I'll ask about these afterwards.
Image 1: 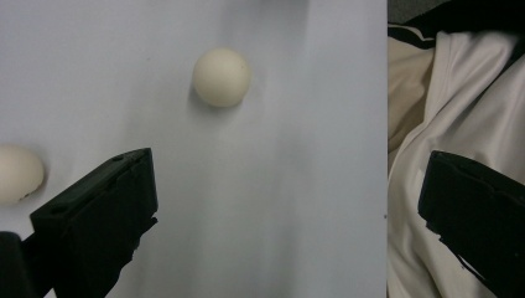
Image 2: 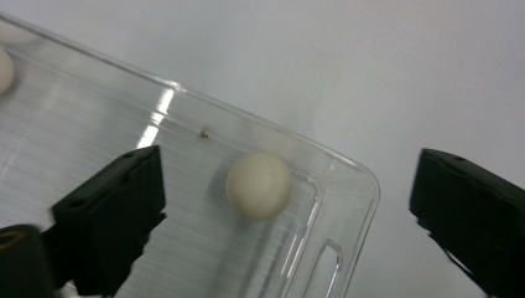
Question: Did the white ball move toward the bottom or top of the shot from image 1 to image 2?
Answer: Bottom.

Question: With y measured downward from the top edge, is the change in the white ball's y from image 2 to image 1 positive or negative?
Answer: Negative.

